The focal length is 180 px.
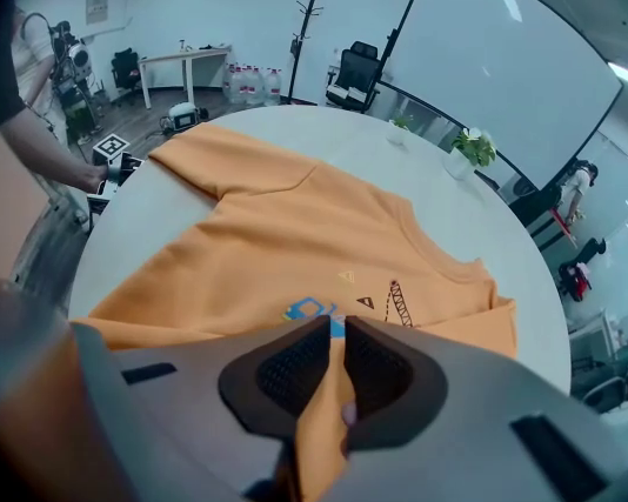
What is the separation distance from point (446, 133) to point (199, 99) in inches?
158.45

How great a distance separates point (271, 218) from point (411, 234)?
0.190m

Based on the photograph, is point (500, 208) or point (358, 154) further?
point (500, 208)

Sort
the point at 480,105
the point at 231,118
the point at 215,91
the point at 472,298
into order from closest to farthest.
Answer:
the point at 472,298 → the point at 231,118 → the point at 480,105 → the point at 215,91

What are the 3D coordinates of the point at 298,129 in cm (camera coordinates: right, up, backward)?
(-4.3, 27.2, -34.9)

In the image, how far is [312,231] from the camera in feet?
0.624

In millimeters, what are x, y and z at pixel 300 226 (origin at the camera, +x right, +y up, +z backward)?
(-15, 27, -191)

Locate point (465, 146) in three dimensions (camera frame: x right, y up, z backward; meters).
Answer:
(0.366, 0.252, -0.293)

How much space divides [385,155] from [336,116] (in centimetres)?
21.9

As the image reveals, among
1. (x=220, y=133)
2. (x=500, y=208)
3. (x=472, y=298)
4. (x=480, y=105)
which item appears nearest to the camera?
(x=472, y=298)

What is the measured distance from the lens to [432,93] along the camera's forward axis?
0.581m

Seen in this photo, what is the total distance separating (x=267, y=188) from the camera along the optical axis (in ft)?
0.680

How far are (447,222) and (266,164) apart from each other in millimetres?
331

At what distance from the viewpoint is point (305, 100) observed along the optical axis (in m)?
2.147

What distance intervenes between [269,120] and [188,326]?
43.0cm

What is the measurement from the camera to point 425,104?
2.102 ft

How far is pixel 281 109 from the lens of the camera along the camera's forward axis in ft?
1.318

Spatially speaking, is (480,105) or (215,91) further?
(215,91)

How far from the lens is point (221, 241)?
167 millimetres

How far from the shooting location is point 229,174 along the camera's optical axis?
214 mm

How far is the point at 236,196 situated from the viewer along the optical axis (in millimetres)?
194

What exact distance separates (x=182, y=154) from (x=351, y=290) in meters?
0.322
